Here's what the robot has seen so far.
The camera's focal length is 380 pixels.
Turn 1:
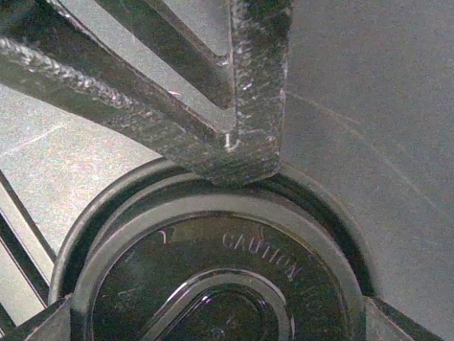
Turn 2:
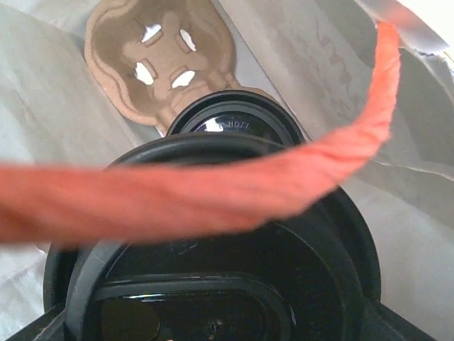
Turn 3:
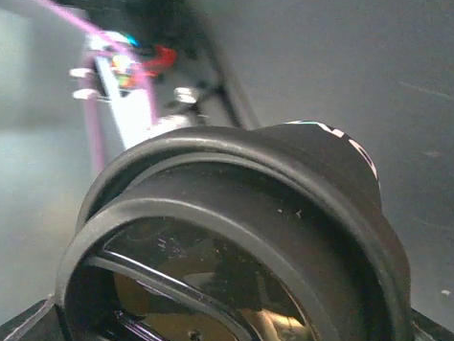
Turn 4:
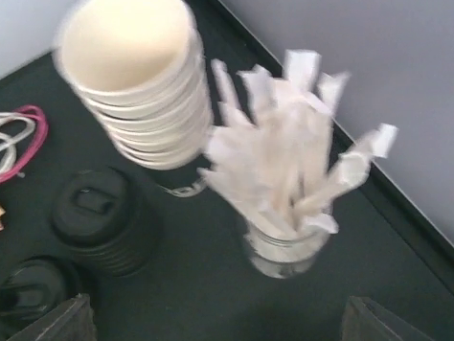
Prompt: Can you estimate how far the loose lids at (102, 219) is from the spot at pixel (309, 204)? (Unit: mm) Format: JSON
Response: {"result_mm": 179}

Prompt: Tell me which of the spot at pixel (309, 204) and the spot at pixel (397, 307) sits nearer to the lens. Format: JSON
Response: {"result": "spot at pixel (309, 204)"}

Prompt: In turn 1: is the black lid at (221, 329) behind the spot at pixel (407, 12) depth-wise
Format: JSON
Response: {"result": false}

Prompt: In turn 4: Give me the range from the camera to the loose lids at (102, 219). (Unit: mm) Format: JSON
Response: {"result_mm": 312}

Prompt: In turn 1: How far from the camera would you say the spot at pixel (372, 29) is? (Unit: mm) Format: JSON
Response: {"result_mm": 207}

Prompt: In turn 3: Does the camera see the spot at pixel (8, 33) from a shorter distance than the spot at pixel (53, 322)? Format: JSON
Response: {"result": false}

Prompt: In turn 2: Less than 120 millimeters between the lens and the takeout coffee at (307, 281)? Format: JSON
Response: {"result": true}

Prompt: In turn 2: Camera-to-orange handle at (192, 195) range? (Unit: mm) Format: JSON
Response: {"result_mm": 79}

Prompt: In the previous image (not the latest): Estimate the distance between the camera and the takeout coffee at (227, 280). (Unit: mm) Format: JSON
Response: {"result_mm": 79}

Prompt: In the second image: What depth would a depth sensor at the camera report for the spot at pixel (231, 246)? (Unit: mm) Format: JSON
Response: {"result_mm": 83}

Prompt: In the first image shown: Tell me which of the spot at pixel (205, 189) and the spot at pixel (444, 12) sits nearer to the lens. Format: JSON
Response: {"result": "spot at pixel (205, 189)"}

